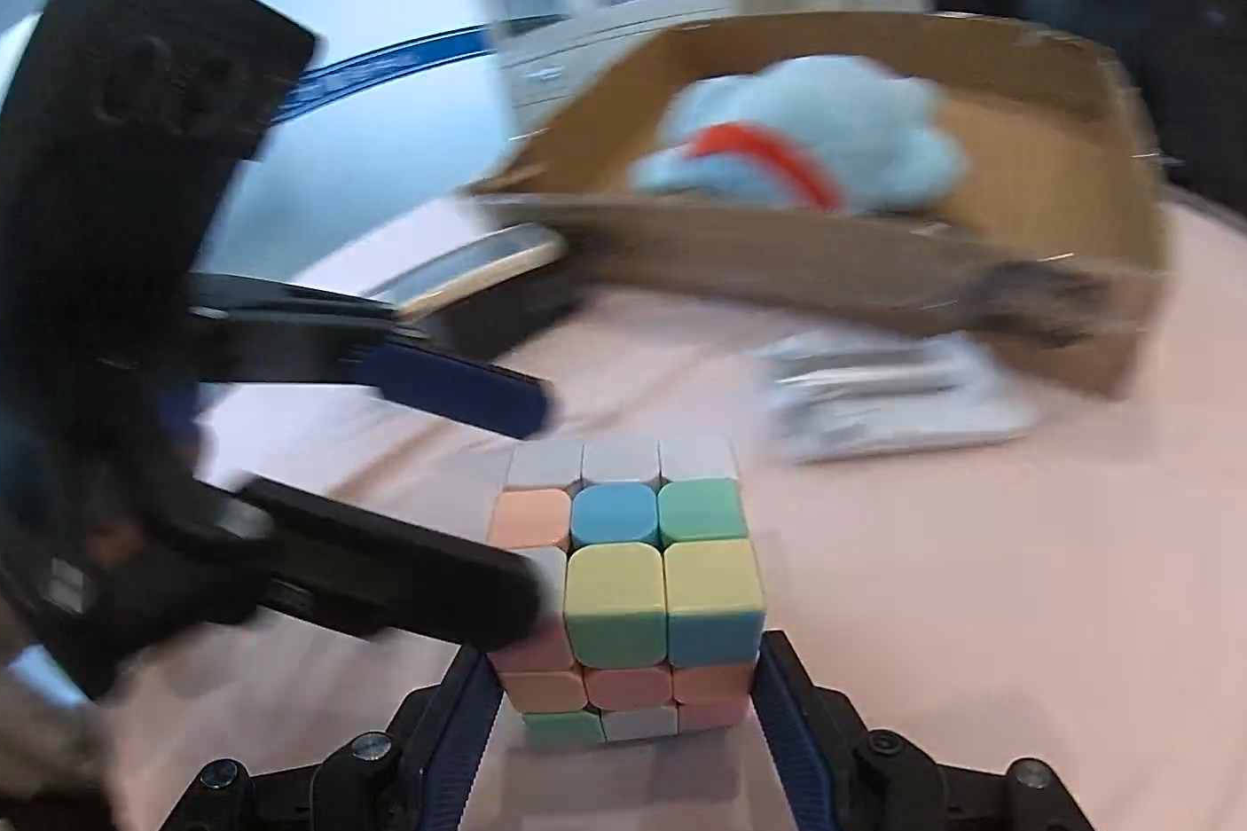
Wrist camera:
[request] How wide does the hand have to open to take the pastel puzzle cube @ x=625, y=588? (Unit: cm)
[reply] 1.9 cm
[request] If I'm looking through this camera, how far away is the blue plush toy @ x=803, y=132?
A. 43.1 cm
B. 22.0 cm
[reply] B. 22.0 cm
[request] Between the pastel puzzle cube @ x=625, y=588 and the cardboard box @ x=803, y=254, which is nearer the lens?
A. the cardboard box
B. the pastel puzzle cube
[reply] B. the pastel puzzle cube
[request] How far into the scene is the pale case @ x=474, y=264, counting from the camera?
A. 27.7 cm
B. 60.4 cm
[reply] A. 27.7 cm
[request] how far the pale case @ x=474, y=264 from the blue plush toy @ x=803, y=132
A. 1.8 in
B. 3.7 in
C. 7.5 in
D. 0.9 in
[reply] C. 7.5 in
